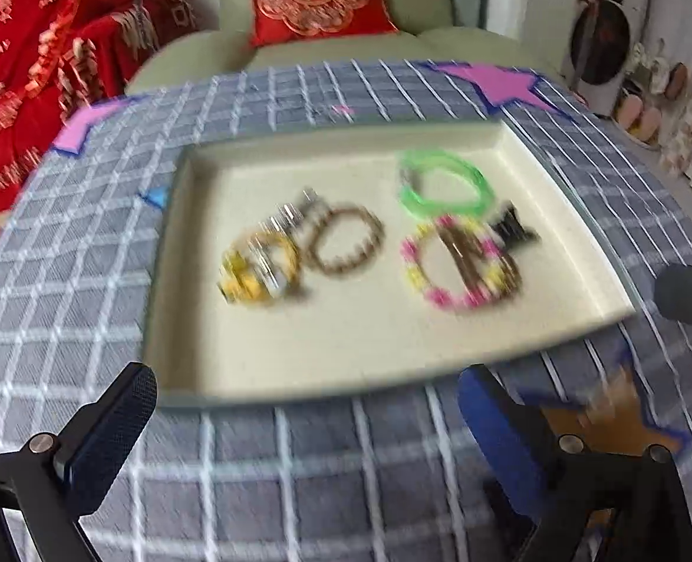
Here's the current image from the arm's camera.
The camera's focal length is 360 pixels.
### how far away is point [74, 168] from the camera in this shot
Measure in m.
0.301 m

### what's the gap in depth from point [94, 425] to point [32, 288]
Measure in m.
0.141 m

### Depth estimate for point [218, 280], please. Measure in m.
0.217 m

### What's the straight distance from point [260, 47] over to point [32, 288] (m)?
0.898 m

### how far away is point [260, 47] from the camera in this shot
Measure in m.
0.828 m

### how far behind point [139, 527], depth-wise, is point [39, 207] (m)?
0.133 m

